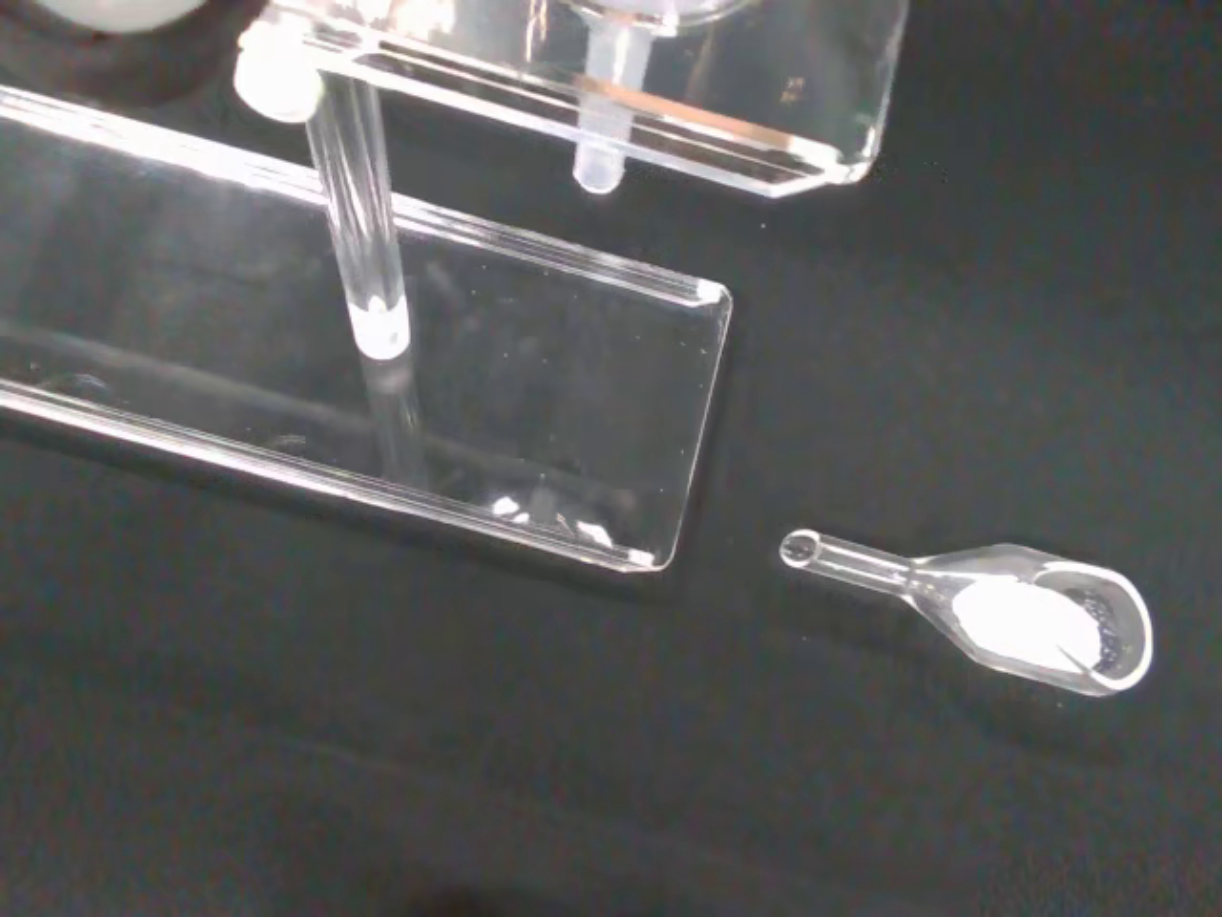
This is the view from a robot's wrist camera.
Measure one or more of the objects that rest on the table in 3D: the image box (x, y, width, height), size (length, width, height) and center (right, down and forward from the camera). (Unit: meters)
clear plastic scoop: [781, 529, 372, 168], [0.103, 0.032, 0.020], [0.101, 0.040, 0.331] m

